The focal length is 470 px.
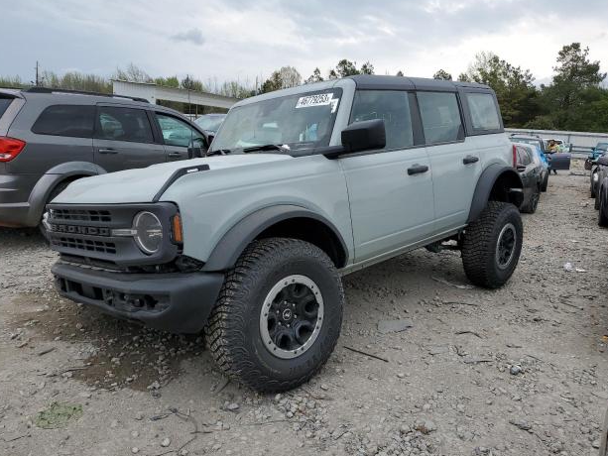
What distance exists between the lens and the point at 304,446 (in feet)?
7.65

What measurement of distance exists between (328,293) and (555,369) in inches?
63.9

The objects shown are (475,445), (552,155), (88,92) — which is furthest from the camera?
(552,155)

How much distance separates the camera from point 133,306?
7.93ft

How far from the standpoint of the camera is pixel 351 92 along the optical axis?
3.37 meters

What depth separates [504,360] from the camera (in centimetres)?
322

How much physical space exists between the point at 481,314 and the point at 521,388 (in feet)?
3.92

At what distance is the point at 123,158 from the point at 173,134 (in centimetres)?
99

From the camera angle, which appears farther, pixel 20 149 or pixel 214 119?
pixel 214 119

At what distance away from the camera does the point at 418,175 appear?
12.1ft

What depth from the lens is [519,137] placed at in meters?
15.5

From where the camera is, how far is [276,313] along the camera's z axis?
2.67 m

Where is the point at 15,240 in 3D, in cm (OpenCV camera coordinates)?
(-359, 15, 586)

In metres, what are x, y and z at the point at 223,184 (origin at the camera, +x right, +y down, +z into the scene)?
(-0.44, -0.23, 2.55)

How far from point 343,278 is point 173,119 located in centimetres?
369

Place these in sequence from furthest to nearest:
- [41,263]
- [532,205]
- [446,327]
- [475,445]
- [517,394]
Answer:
[532,205], [41,263], [446,327], [517,394], [475,445]

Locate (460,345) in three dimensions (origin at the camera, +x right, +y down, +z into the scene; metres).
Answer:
(1.15, 0.86, 3.46)

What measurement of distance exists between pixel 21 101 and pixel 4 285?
7.03 ft

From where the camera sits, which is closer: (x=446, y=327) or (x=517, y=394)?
(x=517, y=394)

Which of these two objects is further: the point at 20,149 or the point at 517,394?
the point at 20,149

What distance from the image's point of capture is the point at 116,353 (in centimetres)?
321

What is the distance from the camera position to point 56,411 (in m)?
2.58

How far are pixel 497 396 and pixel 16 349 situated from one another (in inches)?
124
